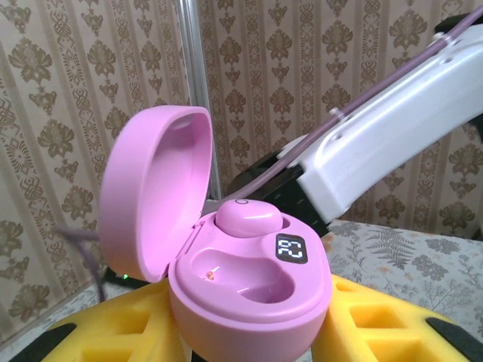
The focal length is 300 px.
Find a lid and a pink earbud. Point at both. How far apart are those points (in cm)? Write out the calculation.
Lid: at (156, 175), depth ≈ 8.0 cm
Pink earbud: at (240, 218), depth ≈ 8.5 cm
Offset in the image plane ≈ 2.6 cm
Depth offset = 8.5 − 8.0 = 0.5 cm
Distance = √(offset in the image plane² + depth offset²) = √(2.6² + 0.5²) = 2.6 cm
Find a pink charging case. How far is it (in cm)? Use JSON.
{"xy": [245, 265], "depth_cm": 7.4}
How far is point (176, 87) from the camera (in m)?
0.819
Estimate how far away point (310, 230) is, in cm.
9.1
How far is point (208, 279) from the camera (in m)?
0.072
